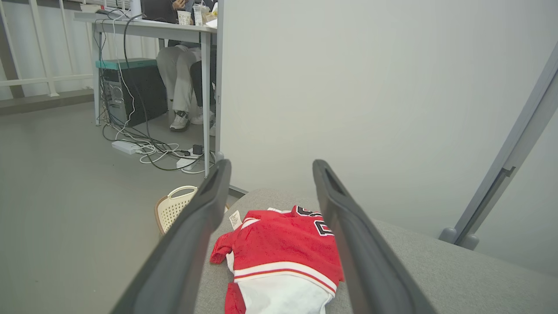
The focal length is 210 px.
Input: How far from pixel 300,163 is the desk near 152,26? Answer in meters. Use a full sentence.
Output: The Euclidean distance from the desk near 152,26 to pixel 300,163 measures 1.027 meters.
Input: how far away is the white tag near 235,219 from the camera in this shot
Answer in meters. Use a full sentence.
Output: The white tag near 235,219 is at a depth of 0.489 meters.
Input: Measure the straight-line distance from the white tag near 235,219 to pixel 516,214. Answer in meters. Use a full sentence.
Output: The Euclidean distance from the white tag near 235,219 to pixel 516,214 measures 0.865 meters.
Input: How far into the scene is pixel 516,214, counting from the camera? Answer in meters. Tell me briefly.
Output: The camera sees pixel 516,214 at a depth of 0.635 meters.
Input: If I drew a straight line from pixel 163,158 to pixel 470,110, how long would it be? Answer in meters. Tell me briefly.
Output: The estimated distance from pixel 470,110 to pixel 163,158 is 1.668 meters.
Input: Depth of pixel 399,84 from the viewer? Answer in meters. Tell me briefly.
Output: Pixel 399,84 sits 0.653 meters from the camera.
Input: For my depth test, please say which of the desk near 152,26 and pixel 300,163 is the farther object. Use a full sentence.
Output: Of the desk near 152,26 and pixel 300,163, the one farther from the camera is the desk near 152,26.
